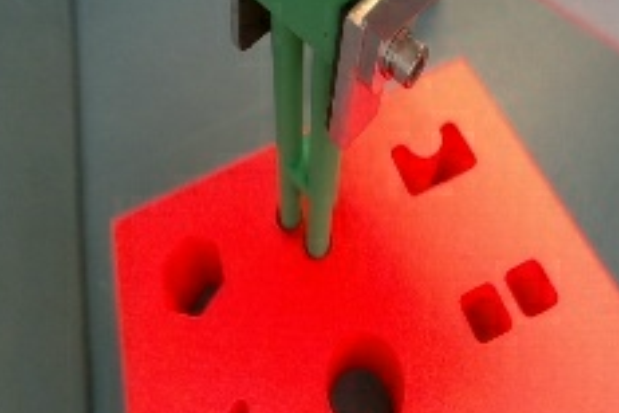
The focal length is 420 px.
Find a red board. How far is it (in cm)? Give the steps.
Pixel: (454, 272)
Endpoints: (119, 278), (609, 278)
Size in the image = 609 - 119 = 490 px
Real size: about 24.4 cm
Depth = focal length * real size / size in the image = 420 * 24.4 / 490 = 20.9 cm
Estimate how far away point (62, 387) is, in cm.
23.9
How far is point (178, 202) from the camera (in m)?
0.246
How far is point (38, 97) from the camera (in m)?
0.331
